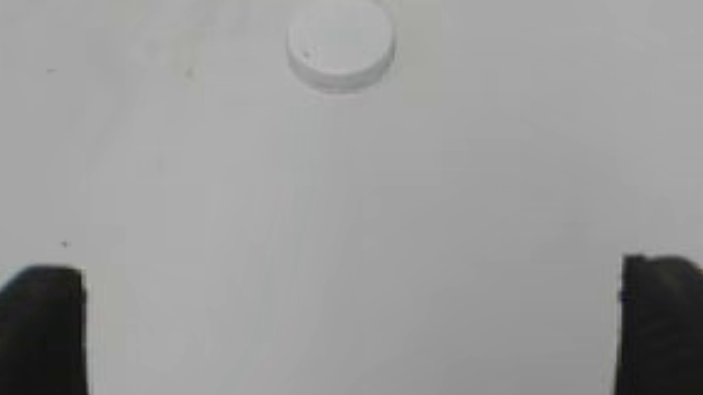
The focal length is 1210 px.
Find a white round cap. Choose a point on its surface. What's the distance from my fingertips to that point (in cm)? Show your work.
Where the fingertips would meet: pixel (356, 355), depth ≈ 12.1 cm
White round cap: pixel (344, 35), depth ≈ 44.4 cm
Ahead = object depth - fingertip depth = 44.4 - 12.1 = 32.3 cm
Right of the fingertips ≈ -0.8 cm
Down from the fingertips ≈ -4.9 cm
Total distance = sqrt(ahead^2 + right^2 + down^2) = sqrt(32.3^2 + (-0.8)^2 + (-4.9)^2) = 32.7 cm
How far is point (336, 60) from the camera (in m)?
0.436
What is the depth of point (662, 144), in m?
0.419
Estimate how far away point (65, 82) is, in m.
0.428
